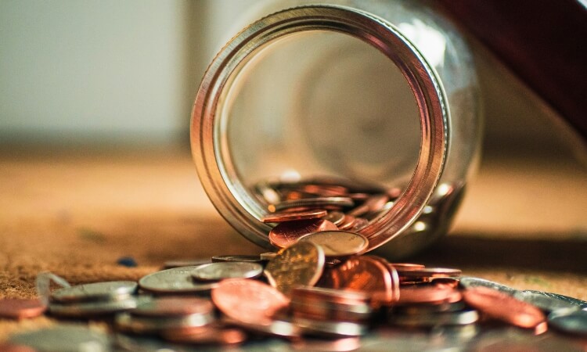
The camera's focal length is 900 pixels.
Which is closer to where the photo was taken from, the jar mouth or the silver coin @ (160,322)?
[A] the silver coin
[B] the jar mouth

A

Estimate the extra distance from the camera to the surface at (569,88) compared with the copper coin @ (207,336).
[A] 8 centimeters
[B] 5 centimeters

A

Please identify which of the surface at (451,62) and the scattered coin @ (95,292) is nearest the camera.
[A] the surface at (451,62)
[B] the scattered coin @ (95,292)

B

how far away is the gold-colored coin @ (338,242) from the camera in this shot
[A] 14 centimeters
[B] 23 centimeters
[C] 39 centimeters
[D] 8 centimeters

B

What's the camera's distance to the surface at (465,127)?
[A] 28 centimeters
[B] 118 centimeters
[C] 13 centimeters
[D] 57 centimeters

A

